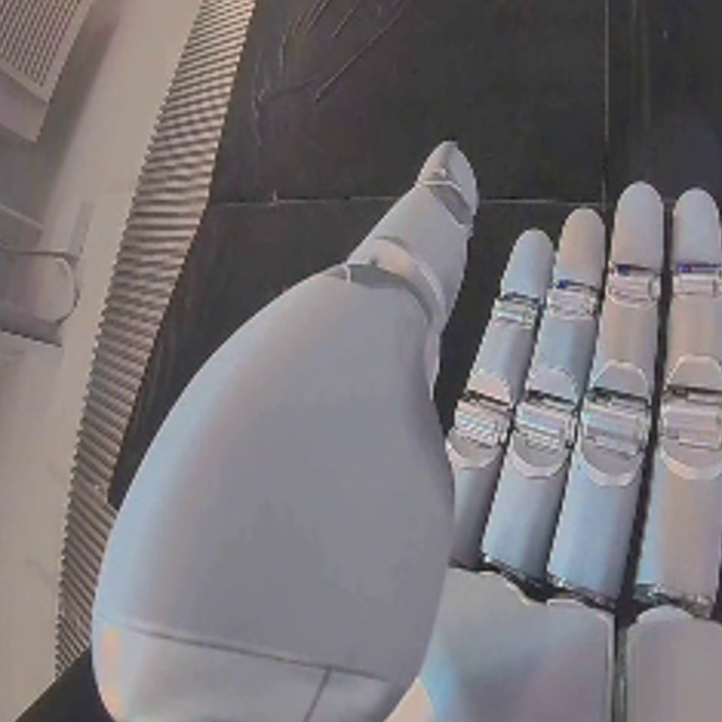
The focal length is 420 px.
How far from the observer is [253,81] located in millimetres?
1061

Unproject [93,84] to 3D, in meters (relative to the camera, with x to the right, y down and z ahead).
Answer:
(-1.338, -1.054, 1.637)

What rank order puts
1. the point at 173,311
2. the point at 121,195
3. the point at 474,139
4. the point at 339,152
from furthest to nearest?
the point at 121,195, the point at 173,311, the point at 339,152, the point at 474,139

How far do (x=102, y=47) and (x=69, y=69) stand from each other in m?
0.201

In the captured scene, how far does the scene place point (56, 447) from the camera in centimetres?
127.2

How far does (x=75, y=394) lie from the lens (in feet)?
4.164

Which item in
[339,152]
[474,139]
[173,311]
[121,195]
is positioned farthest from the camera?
[121,195]

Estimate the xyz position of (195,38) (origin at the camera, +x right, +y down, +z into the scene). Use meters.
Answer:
(-0.641, -0.952, 1.309)

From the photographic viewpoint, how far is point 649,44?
562 millimetres

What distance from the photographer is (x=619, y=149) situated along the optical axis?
58.0cm

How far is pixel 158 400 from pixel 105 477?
1.069 ft

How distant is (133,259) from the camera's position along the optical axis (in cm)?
123.2

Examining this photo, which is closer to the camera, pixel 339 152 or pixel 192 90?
pixel 339 152

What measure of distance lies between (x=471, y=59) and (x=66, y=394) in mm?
1522

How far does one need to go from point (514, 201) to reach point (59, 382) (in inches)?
61.25

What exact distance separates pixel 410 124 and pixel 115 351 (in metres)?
1.041

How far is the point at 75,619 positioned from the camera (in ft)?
3.642

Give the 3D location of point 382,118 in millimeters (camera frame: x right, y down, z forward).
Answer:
(42, -416, 828)

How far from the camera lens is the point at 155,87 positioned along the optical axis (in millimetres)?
1366

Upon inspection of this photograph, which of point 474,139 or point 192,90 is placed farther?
point 192,90

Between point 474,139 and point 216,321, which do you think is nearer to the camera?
point 474,139

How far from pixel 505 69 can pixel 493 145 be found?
14.8cm

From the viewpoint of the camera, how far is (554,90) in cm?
65.0
